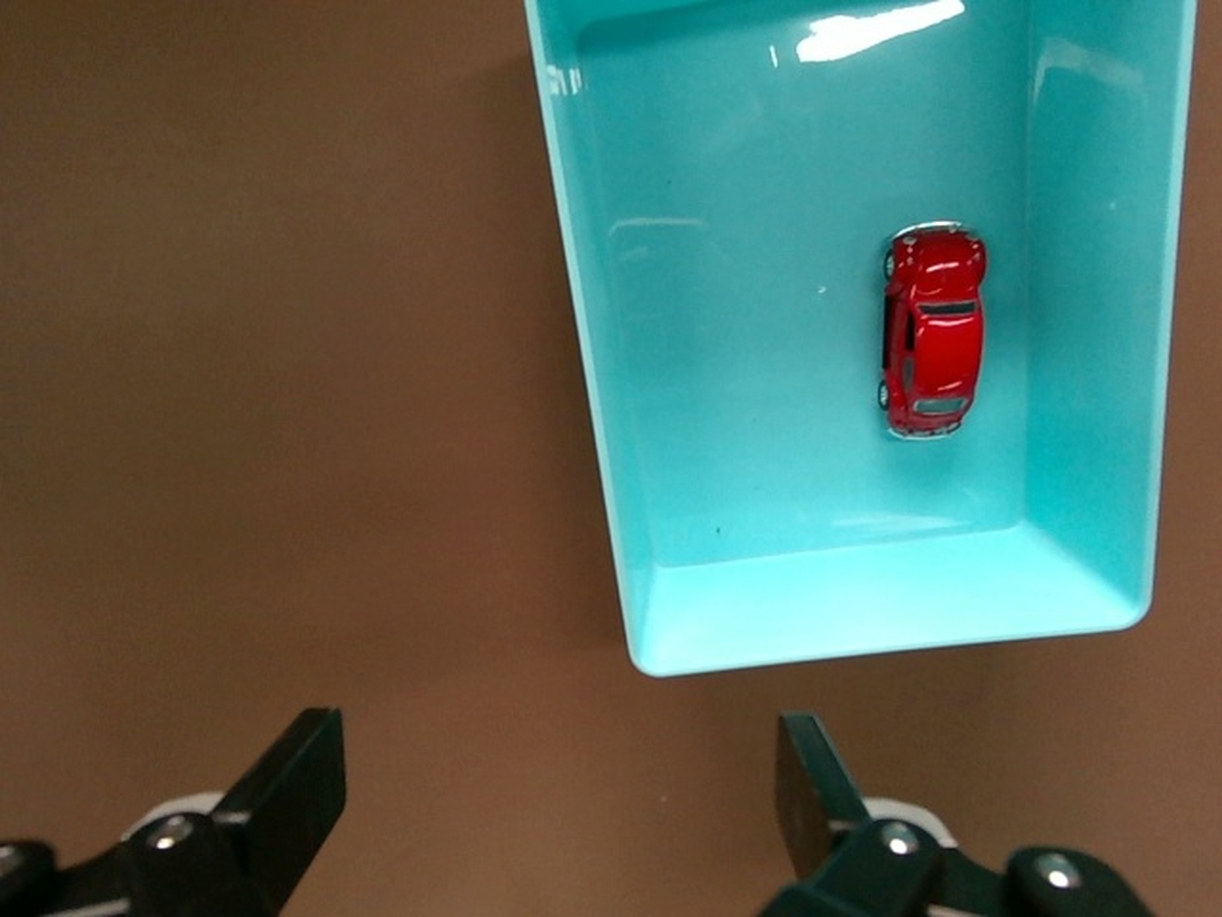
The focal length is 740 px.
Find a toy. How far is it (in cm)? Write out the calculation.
Pixel: (932, 331)
Opposite edges: (931, 437), (936, 225)
Apparent size = sqrt((936 - 931)^2 + (437 - 225)^2) = 212 px
Physical size ≈ 11.2 cm
Distance = focal length * physical size / apparent size = 740 * 11.2 / 212 = 39.1 cm
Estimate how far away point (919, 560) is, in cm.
41.6
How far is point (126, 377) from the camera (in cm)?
43.2
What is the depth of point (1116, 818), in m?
0.49
